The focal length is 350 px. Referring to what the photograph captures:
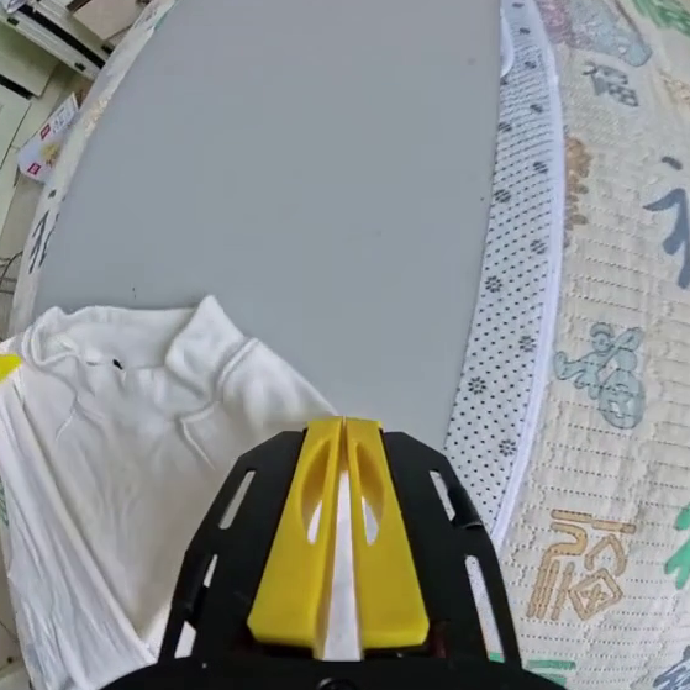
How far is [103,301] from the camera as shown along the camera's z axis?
266mm

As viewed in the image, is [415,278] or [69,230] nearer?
[415,278]

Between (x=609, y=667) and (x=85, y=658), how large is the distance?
50.3cm

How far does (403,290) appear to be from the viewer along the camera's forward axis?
0.203m

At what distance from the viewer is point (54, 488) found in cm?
25.5

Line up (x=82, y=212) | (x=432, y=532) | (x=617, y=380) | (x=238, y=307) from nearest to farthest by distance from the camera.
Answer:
(x=432, y=532) → (x=617, y=380) → (x=238, y=307) → (x=82, y=212)

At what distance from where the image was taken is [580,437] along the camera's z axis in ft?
0.558

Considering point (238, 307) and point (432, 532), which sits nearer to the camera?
point (432, 532)

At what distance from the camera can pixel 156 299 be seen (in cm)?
24.8

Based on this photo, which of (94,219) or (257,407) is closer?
(257,407)

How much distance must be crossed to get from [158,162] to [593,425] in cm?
38.7

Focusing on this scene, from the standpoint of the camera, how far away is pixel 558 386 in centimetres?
17.8

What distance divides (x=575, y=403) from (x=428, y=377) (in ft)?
0.292

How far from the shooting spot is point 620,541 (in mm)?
150

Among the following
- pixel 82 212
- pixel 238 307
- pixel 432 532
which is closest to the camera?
pixel 432 532

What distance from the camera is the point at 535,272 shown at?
187 millimetres

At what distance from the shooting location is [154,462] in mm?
226

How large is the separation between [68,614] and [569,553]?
1.538 ft

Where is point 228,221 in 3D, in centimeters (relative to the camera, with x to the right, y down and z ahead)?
(-8.1, -9.1, 24.1)

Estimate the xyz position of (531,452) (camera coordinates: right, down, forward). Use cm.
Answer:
(10.6, 5.6, 17.4)

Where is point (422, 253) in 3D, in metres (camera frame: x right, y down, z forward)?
(0.045, -0.055, 0.203)

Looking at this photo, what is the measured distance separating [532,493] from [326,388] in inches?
5.39

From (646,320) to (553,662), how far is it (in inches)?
9.26
